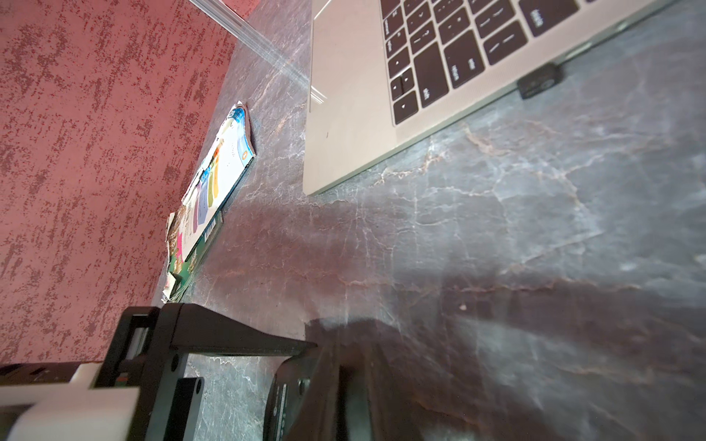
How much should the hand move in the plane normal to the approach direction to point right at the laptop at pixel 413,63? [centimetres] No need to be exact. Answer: 4 cm right, then 10 cm up
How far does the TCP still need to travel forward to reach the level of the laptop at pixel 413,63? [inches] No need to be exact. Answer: around 5 in
